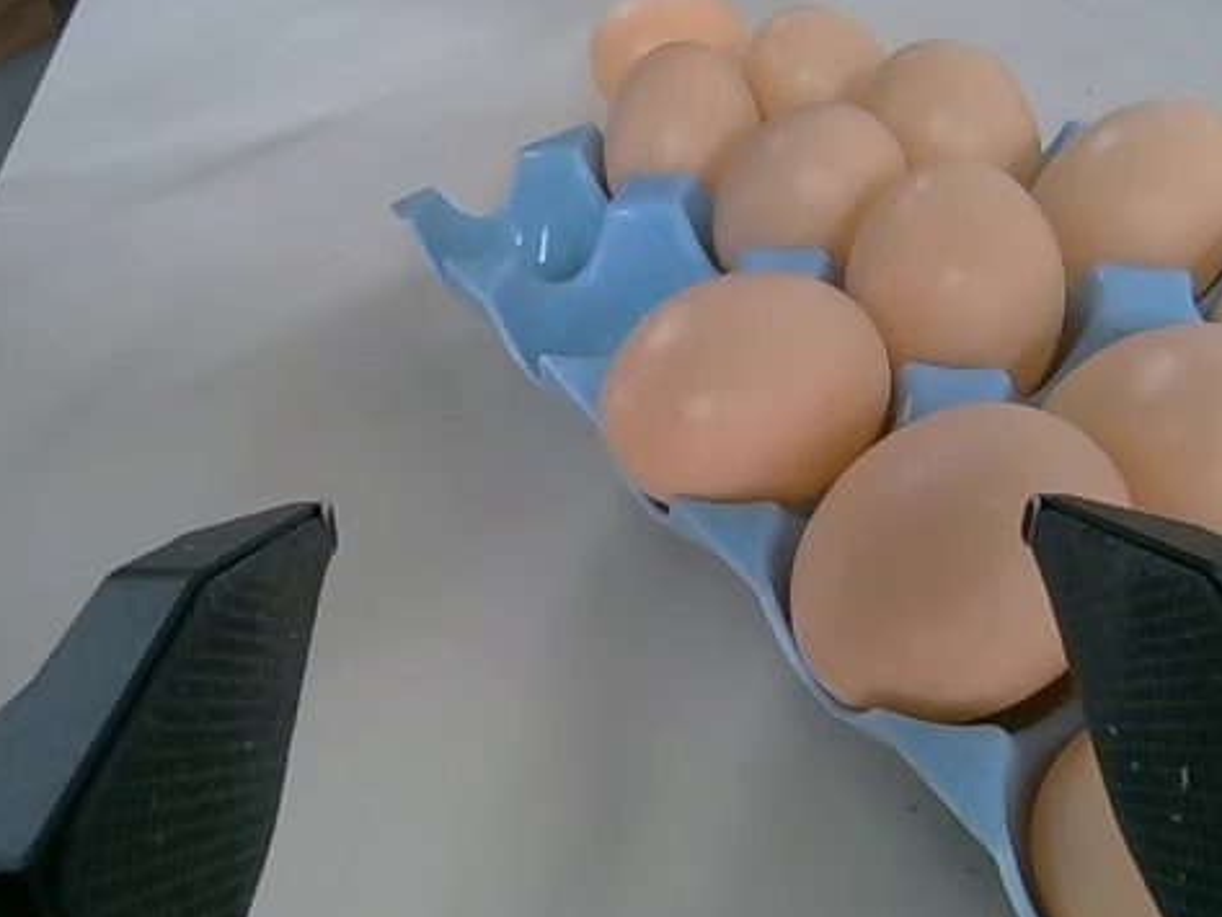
For a two-finger grasp, how wide is the tan-orange egg at (747,388), in centimetres?
Roughly 4.4 cm.
The tan-orange egg at (747,388) is how far from the camera, in centimetres?
Roughly 15.2 cm from the viewpoint.
